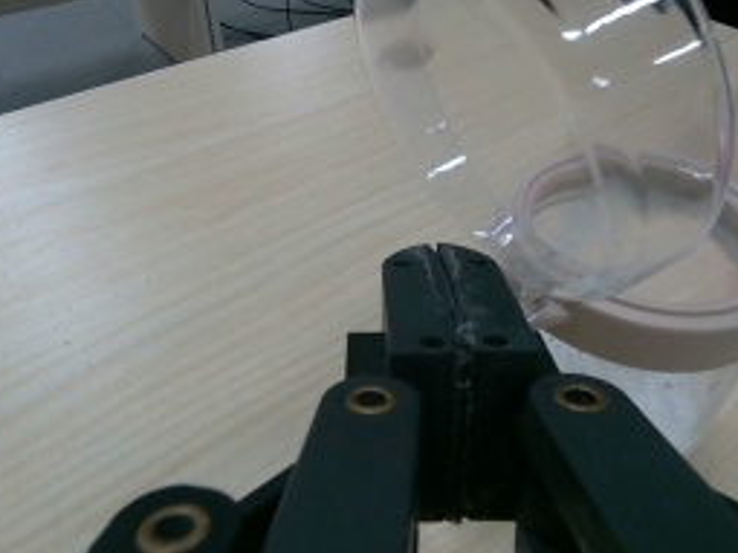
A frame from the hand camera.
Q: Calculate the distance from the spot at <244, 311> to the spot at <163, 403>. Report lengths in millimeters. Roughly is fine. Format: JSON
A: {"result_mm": 53}
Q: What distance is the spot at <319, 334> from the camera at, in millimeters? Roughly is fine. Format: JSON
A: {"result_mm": 265}
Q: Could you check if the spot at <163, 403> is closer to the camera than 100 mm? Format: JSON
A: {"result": false}
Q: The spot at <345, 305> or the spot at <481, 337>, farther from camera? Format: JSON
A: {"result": "spot at <345, 305>"}
